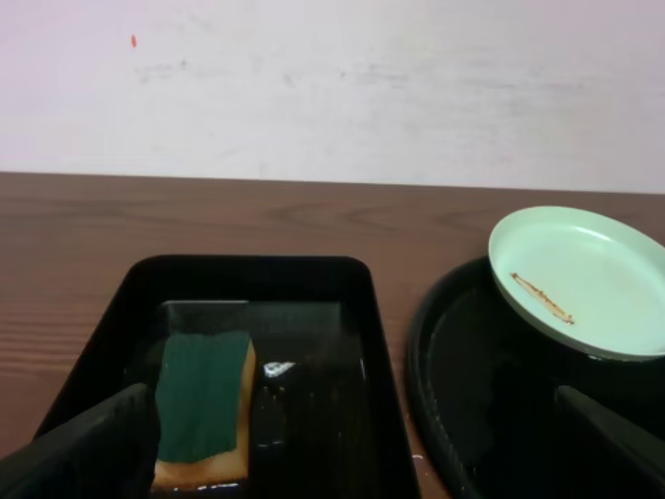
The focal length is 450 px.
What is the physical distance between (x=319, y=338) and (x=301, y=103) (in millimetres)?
330

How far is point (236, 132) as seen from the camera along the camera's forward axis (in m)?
0.58

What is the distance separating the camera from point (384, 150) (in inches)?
23.32

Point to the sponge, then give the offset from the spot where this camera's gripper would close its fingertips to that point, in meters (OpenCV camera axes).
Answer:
(204, 406), offset (-0.076, 0.055, 0.163)

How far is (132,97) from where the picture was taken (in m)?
0.56

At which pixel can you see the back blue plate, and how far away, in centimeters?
(597, 282), 40.2 centimeters

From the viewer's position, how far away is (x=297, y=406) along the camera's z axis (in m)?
0.29

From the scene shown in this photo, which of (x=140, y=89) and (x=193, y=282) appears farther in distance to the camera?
(x=140, y=89)

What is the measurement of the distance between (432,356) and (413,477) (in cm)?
12.4

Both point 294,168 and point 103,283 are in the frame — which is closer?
point 103,283

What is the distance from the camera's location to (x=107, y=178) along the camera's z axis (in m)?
0.60

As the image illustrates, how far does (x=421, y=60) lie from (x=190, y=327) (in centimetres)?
40.4

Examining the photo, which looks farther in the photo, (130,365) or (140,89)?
(140,89)

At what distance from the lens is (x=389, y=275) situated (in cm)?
42.8

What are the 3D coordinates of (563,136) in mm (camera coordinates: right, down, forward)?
(310, -152, 589)

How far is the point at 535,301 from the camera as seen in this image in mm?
375

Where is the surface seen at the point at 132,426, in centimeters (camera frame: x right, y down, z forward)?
(-3.9, 3.4, 8.9)

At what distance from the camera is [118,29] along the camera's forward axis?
1.704 feet

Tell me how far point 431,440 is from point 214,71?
0.47m
